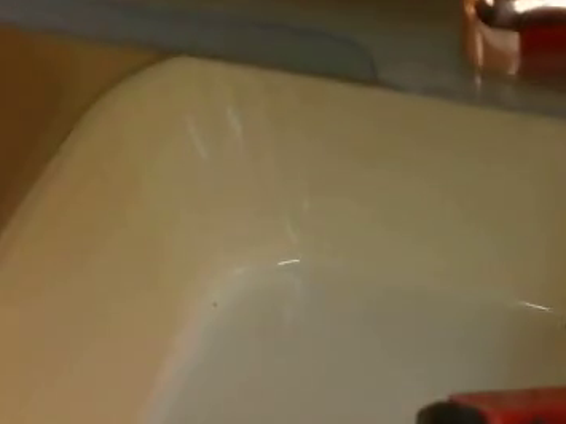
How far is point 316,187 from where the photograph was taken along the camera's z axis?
38.4 cm

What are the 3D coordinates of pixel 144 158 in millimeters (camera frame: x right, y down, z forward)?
(-47, -18, 332)

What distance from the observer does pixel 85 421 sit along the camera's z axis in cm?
33.5

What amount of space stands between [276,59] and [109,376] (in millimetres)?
214

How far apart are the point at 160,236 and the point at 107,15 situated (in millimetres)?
197

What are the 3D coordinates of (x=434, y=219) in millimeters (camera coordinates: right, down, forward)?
(59, 3, 377)

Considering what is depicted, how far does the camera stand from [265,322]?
15.82 inches

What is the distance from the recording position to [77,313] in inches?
12.53

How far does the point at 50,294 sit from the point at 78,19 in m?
0.149

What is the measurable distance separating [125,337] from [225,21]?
212 mm

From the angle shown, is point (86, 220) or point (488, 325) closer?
point (86, 220)

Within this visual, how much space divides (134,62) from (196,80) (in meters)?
0.025

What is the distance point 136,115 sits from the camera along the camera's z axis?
12.63 inches

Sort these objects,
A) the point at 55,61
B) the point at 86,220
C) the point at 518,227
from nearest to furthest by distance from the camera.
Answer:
the point at 55,61 → the point at 86,220 → the point at 518,227

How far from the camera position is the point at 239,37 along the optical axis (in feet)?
0.521

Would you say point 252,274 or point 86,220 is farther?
point 252,274

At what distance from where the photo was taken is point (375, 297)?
1.325ft

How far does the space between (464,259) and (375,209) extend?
0.137 feet

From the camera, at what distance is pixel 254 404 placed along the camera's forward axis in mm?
383

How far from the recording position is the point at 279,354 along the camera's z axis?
0.394 meters

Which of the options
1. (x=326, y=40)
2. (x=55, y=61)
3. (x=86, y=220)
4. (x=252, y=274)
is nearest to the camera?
(x=326, y=40)

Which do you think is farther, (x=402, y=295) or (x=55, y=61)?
(x=402, y=295)

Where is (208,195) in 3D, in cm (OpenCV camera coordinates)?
(-2.8, -0.6, 37.0)
